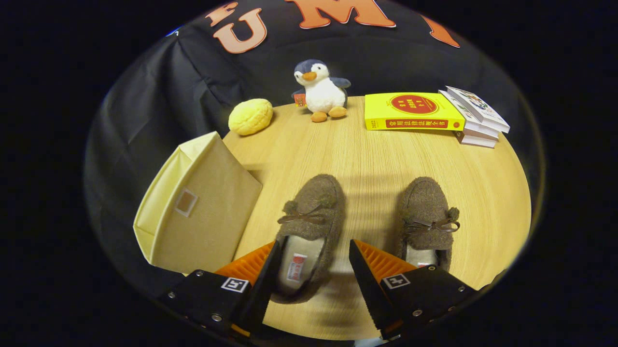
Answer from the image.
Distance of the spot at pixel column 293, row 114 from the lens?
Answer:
530 millimetres
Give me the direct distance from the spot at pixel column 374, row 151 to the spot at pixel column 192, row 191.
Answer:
359 millimetres
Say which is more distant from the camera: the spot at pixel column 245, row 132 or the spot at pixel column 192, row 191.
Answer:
the spot at pixel column 245, row 132
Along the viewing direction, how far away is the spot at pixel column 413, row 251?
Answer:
133 millimetres
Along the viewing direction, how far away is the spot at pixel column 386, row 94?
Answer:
397 millimetres
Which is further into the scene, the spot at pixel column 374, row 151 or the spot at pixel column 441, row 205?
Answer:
the spot at pixel column 374, row 151
